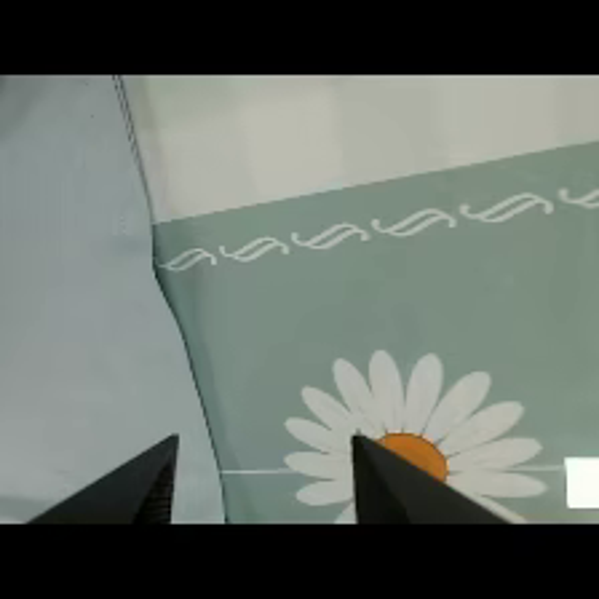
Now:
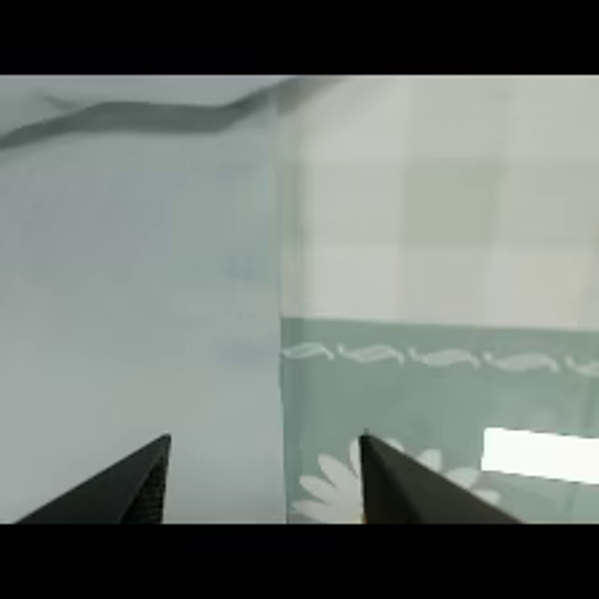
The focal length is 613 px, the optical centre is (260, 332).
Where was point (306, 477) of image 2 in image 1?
[292, 421]
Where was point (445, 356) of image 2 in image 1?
[416, 221]
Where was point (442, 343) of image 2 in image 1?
[409, 204]
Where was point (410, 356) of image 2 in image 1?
[375, 230]
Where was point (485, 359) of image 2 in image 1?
[461, 214]
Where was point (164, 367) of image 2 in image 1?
[111, 306]
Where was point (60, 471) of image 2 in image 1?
[32, 463]
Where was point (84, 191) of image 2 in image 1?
out of view
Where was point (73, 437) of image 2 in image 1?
[37, 416]
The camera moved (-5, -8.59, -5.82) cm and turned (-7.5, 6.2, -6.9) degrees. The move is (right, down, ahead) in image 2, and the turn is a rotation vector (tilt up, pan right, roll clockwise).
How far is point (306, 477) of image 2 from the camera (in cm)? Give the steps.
Match in image 1: (292, 421)
Lens distortion: small
With the camera's turn undone = (292, 421) rotated by (7.5, -6.2, 6.9) degrees = (220, 339)
Disparity in y = 339 − 477 = -138 px
Pixels from centre = 339 − 332 = 7 px
Depth = (focal length × move down − pixels from centre × move ahead) / disparity = (613 × (-8.59) − 7 × (-5.82)) / (-138) = (-5265.67 − (-40.74)) / (-138) = -5224.93 / (-138) = 37.9 cm
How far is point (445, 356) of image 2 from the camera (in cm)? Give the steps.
Match in image 1: (416, 221)
Lens distortion: small
With the camera's turn undone = (416, 221) rotated by (7.5, -6.2, 6.9) degrees = (368, 155)
Disparity in y = 155 − 356 = -201 px
Pixels from centre = 155 − 332 = -177 px
Depth = (focal length × move down − pixels from centre × move ahead) / disparity = (613 × (-8.59) − (-177) × (-5.82)) / (-201) = (-5265.67 − 1030.14) / (-201) = -6295.81 / (-201) = 31.3 cm
